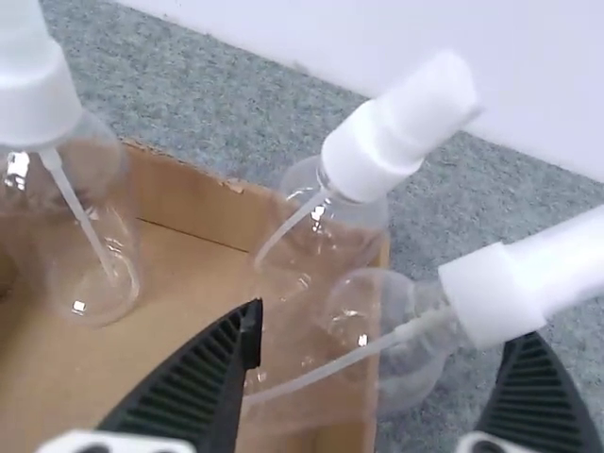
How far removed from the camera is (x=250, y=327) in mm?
113

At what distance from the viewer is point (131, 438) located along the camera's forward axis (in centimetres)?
7.5

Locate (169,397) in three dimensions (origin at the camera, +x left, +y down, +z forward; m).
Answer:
(0.028, 0.034, 0.085)

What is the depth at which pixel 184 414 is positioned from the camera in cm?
8.4

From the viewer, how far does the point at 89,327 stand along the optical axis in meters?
0.252

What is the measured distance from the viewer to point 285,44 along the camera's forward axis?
0.434 meters

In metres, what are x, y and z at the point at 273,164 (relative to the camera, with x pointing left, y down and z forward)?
(0.031, -0.053, 0.357)

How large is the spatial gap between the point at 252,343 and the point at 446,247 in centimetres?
27.3

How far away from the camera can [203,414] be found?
0.279 feet

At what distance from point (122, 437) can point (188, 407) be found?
0.54 inches

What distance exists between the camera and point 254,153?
0.357 meters

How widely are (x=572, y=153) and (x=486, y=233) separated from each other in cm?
15.4

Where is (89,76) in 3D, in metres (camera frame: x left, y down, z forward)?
(0.184, -0.125, 0.356)

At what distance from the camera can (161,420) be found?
8.1cm

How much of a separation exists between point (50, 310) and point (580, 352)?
1.211 ft

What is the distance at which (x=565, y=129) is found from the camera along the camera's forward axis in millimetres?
423
